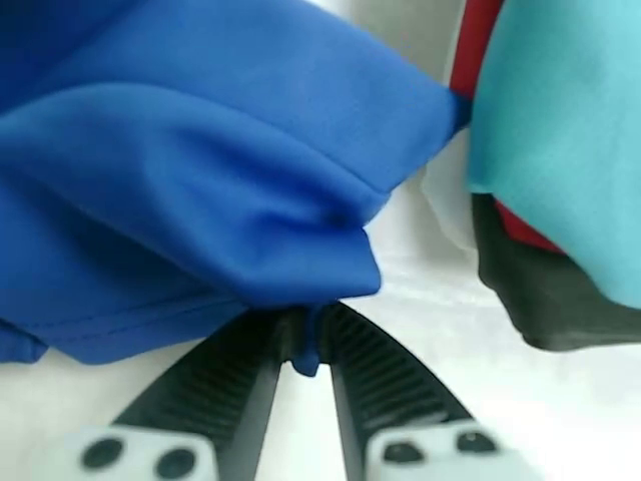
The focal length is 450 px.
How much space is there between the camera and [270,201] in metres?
0.106

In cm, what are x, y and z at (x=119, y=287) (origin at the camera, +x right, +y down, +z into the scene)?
(-5.4, 1.2, 11.7)

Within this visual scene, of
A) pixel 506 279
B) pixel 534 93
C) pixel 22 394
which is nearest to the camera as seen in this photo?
pixel 534 93

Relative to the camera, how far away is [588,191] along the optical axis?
0.082 metres

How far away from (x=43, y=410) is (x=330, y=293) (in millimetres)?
91

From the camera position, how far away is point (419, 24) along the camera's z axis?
0.142 metres

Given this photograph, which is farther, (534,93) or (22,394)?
(22,394)

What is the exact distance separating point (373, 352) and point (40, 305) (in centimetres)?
8.4

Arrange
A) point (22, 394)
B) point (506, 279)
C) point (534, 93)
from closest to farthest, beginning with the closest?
point (534, 93), point (506, 279), point (22, 394)

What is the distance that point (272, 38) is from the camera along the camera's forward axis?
0.101 meters

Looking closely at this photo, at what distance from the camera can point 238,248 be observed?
10.1 cm

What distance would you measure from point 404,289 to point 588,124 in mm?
72

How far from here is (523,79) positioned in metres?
0.085

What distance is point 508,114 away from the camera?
0.086 m

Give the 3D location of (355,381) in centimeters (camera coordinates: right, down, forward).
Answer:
(0.5, 2.9, 9.5)

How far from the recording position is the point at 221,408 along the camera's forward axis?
0.085m

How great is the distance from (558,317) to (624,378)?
6.7 centimetres

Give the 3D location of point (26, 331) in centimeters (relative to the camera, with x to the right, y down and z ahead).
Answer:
(-7.9, 2.3, 11.7)

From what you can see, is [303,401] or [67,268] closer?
[67,268]

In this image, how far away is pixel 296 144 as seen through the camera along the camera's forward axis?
102 mm

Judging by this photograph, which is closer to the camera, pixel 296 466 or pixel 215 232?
pixel 215 232

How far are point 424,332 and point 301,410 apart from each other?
4.4 cm
